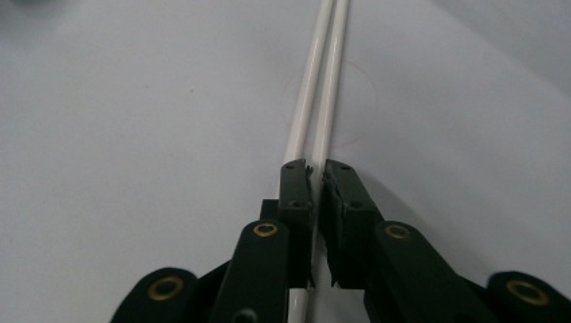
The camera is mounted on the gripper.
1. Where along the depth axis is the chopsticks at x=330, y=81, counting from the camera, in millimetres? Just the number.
121
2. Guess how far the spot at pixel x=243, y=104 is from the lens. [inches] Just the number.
4.9
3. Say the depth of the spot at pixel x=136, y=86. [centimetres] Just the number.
13.5
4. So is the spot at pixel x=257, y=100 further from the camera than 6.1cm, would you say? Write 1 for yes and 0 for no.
1
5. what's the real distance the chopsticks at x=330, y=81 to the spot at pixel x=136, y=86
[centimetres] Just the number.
8.8
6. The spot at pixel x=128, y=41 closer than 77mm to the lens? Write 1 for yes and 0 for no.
0
